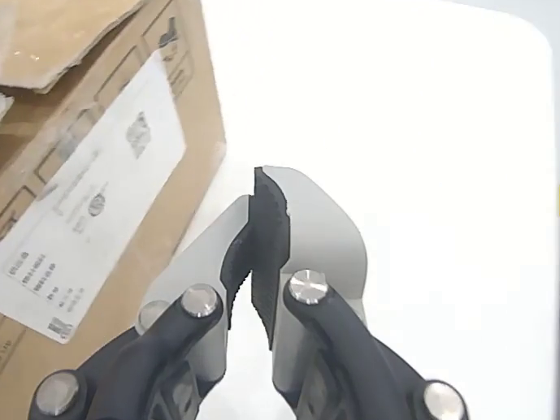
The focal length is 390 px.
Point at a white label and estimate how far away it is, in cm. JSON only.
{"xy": [47, 270], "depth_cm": 15.9}
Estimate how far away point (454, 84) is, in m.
0.351
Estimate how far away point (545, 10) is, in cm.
133.4
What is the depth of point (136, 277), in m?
0.228
